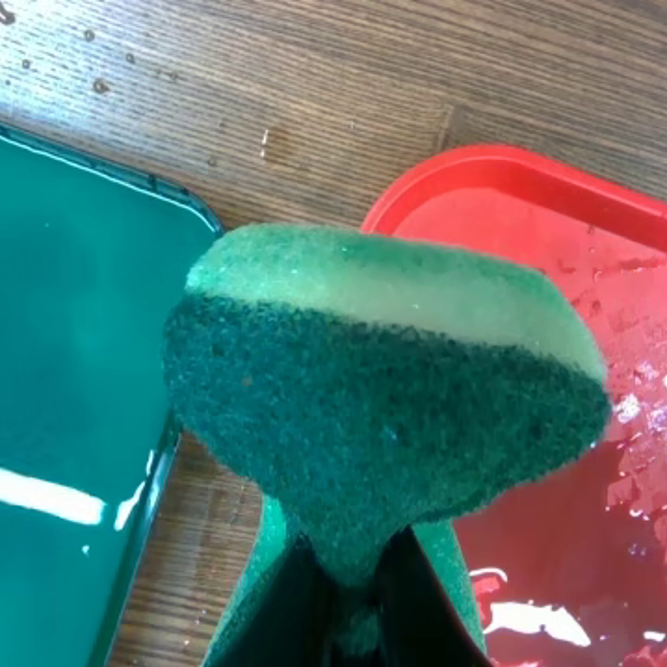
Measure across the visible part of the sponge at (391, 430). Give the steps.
True size ≈ 5.1 cm
Edge pixels: (197, 435), (602, 426)
Apparent size = √((602 − 197)² + (435 − 426)²) = 405 px
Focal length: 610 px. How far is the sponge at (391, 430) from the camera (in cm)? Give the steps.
Depth = focal length × true size ÷ apparent size = 610 × 5.1 ÷ 405 = 7.7 cm
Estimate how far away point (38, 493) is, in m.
0.235
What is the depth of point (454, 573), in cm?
9.5
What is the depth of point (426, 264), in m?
0.076
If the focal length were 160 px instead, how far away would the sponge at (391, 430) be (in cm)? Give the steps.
Depth = focal length × true size ÷ apparent size = 160 × 5.1 ÷ 405 = 2.0 cm
